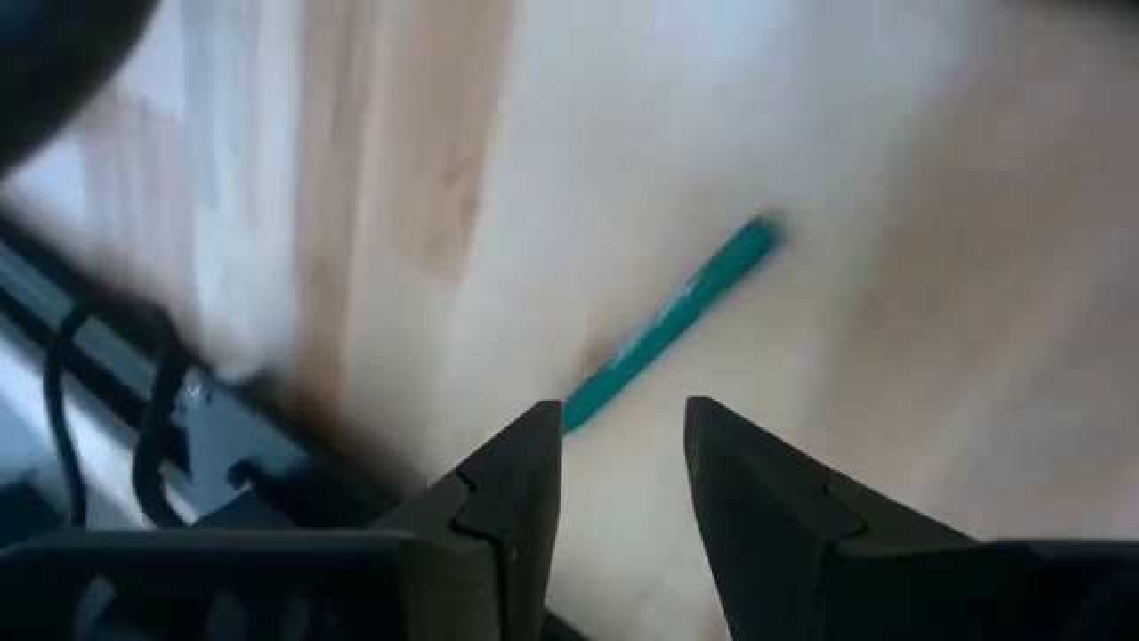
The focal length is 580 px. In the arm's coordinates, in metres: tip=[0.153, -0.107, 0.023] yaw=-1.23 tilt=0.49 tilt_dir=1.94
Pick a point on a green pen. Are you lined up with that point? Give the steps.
Green pen: at (668, 324)
Going straight down, the gripper lands at: (689, 357)
Gap right in the image ≈ -0.005 m
Gap up in the image ≈ 0.008 m
Image right, in the arm's axes = (cos(yaw), sin(yaw)) = (cos(-1.23), sin(-1.23)) = (0.334, -0.942)
Image up, in the arm's axes = (-sin(yaw), cos(yaw)) = (0.942, 0.334)
Move = gap right × image right + gap up × image up = -0.005 × (0.334, -0.942) + 0.008 × (0.942, 0.334) = (0.006, 0.007) m
Goal = tip + move = (0.153, -0.107) + (0.006, 0.007) = (0.159, -0.100) m
Distance to move = √(0.006² + 0.007²) = 0.009 m
Lined up (within 0.02 m)? 0.009 < 0.02, so yes
